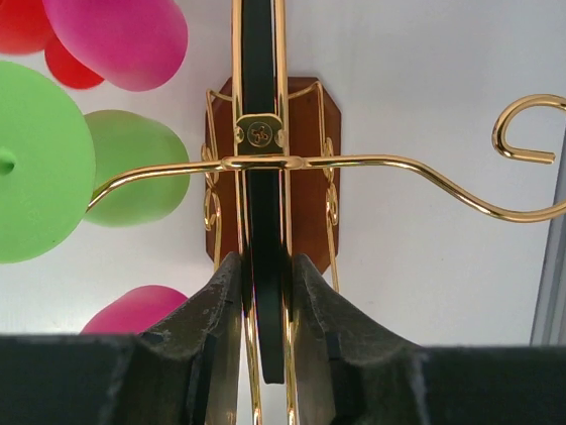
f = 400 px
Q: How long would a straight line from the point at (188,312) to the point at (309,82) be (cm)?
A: About 35.7cm
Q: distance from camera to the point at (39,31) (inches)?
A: About 11.7in
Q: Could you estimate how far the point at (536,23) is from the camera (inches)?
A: About 16.0in
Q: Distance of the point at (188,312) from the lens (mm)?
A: About 89mm
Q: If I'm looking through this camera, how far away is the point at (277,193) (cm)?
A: About 13.7cm
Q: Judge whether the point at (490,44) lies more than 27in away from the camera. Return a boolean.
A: False
